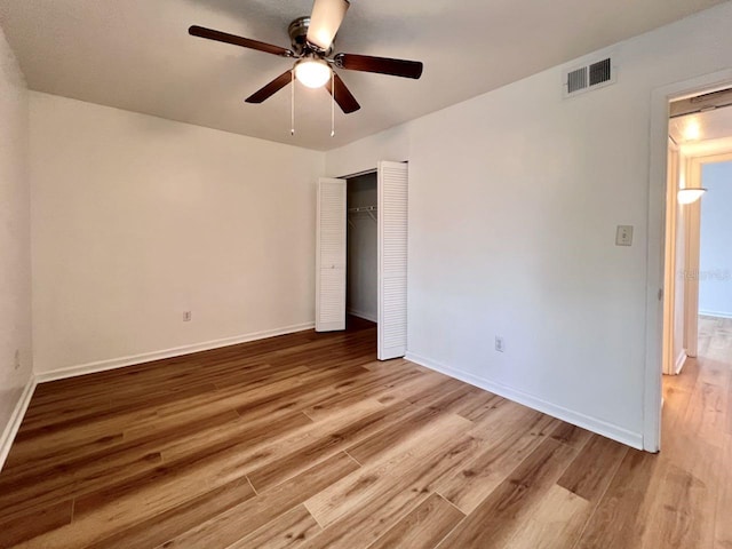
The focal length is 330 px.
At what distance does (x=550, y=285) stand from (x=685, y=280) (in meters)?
2.15

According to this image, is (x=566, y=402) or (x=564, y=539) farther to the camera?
(x=566, y=402)

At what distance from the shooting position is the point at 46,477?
5.75 feet

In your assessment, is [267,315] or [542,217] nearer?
[542,217]

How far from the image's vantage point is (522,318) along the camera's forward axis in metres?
2.58

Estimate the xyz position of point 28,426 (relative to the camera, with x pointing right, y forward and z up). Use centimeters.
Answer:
(-230, 223, -103)

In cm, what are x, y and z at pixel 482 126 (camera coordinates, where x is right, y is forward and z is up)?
(98, 278, 125)

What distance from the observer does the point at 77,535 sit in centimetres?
140

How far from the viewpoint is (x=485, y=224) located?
2789 mm

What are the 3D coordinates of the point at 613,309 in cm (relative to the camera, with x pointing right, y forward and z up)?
(161, 212, -23)

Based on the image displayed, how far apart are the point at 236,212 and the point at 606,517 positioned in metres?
4.10

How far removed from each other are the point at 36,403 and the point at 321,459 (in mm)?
2401

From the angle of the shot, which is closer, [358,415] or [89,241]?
[358,415]

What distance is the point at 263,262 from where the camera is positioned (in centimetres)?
426

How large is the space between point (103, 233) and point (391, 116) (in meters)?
3.05

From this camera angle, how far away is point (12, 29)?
198 cm

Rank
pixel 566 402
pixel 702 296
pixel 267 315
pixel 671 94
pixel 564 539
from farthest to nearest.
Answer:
pixel 702 296, pixel 267 315, pixel 566 402, pixel 671 94, pixel 564 539

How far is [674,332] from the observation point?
3.00 meters

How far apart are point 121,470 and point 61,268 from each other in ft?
7.18

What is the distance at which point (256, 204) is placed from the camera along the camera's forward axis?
163 inches

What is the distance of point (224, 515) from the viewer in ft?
4.94

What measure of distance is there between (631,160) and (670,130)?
1456 millimetres

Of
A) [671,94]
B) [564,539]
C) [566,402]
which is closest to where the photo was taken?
[564,539]
